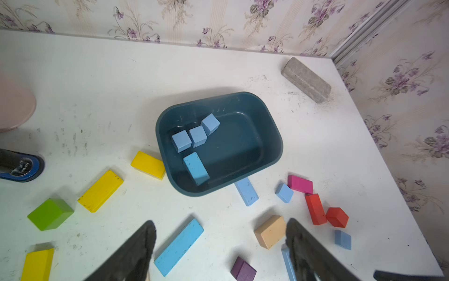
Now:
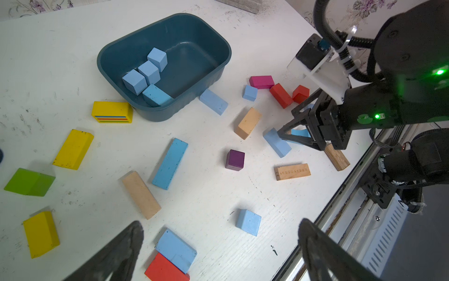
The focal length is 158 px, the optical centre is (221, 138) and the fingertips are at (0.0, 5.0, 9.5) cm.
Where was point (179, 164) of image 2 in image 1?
[187, 251]
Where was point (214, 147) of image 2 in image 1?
[227, 241]
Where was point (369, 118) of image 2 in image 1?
out of view
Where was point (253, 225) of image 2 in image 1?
out of view
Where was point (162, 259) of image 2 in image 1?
out of view
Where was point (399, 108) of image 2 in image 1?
out of view
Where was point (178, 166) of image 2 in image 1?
[185, 253]
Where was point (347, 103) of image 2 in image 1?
out of view
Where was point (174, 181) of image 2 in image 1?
[175, 269]
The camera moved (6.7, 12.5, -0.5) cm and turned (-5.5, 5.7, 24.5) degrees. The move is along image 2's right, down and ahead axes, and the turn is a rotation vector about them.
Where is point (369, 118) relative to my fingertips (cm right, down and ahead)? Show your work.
Same point in image 1: out of view, so can't triangulate
Estimated depth ≈ 19.8 cm
Right of the camera ≈ 18.6 cm
Down from the camera ≈ -2.3 cm
From the fingertips = (right, down, depth) - fingertips = (18.6, -2.3, 19.8) - (0.0, 5.0, 9.5) = (18.6, -7.3, 10.3) cm
Between the fingers? no
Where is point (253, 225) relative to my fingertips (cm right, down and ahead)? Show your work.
Same point in image 1: out of view, so can't triangulate
Estimated depth ≈ 26.1 cm
Right of the camera ≈ 5.2 cm
Down from the camera ≈ 13.5 cm
From the fingertips = (right, down, depth) - fingertips = (5.2, 13.5, 26.1) - (0.0, 5.0, 9.5) = (5.2, 8.5, 16.6) cm
Between the fingers? no
